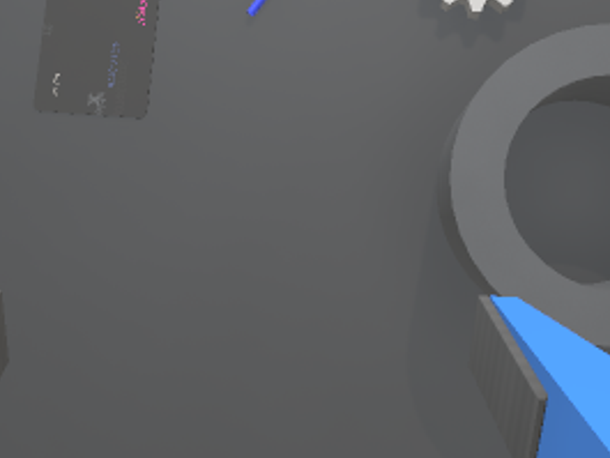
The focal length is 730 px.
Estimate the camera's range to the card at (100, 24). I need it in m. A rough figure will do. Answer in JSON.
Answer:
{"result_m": 0.32}
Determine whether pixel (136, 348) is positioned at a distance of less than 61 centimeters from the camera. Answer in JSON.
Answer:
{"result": true}
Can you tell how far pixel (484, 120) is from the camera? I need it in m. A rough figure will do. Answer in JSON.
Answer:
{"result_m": 0.26}
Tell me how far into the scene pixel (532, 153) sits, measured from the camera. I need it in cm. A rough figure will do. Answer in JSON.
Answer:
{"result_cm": 31}
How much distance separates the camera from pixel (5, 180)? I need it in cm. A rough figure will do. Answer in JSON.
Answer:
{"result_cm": 33}
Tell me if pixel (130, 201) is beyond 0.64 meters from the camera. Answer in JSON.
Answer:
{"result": false}
